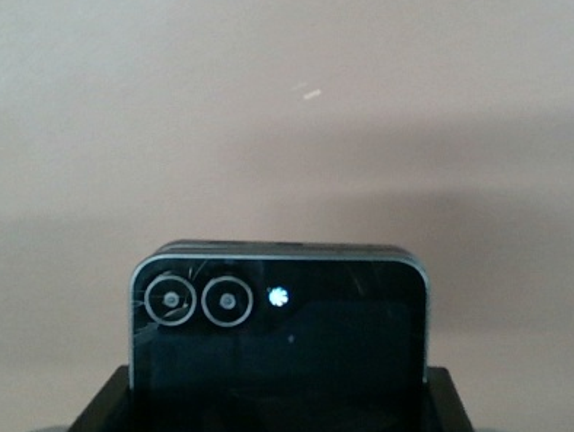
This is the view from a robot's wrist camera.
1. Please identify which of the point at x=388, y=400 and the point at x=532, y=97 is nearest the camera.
the point at x=388, y=400
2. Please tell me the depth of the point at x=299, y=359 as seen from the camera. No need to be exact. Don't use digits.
six inches
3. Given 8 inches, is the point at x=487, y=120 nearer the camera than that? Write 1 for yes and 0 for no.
0
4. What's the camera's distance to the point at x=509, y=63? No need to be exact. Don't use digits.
twelve inches
